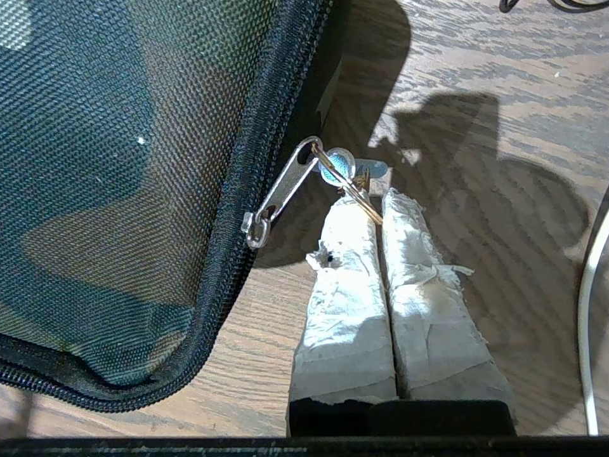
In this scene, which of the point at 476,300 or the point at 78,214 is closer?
the point at 78,214

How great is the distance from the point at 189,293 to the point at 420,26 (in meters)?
0.218

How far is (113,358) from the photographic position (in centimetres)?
14.8

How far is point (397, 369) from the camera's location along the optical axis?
7.8 centimetres

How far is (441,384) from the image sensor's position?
72mm

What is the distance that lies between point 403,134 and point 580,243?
14.9cm

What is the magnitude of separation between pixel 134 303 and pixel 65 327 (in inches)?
1.24

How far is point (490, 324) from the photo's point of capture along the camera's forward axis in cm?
30.2

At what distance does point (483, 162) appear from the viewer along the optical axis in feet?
0.884

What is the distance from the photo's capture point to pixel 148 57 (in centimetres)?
9.8

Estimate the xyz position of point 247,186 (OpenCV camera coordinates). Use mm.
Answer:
(-16, -12, 117)

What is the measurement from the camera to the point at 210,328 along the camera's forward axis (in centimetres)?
14.0

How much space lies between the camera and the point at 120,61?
99 millimetres

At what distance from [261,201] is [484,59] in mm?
207

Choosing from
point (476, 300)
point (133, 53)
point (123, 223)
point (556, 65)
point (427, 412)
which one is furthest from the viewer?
point (476, 300)

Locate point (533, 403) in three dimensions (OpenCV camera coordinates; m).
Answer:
(0.189, 0.145, 0.319)

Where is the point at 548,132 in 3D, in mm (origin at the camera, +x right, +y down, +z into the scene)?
(163, -64, 259)

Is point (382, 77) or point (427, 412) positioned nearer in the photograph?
point (427, 412)

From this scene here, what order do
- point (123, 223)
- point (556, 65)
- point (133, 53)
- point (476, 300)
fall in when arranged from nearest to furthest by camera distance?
point (133, 53) < point (123, 223) < point (556, 65) < point (476, 300)

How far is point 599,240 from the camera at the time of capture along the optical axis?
266 millimetres

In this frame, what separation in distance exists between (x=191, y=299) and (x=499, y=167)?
22.7 cm

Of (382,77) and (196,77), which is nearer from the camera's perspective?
(196,77)

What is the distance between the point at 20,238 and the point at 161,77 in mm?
70
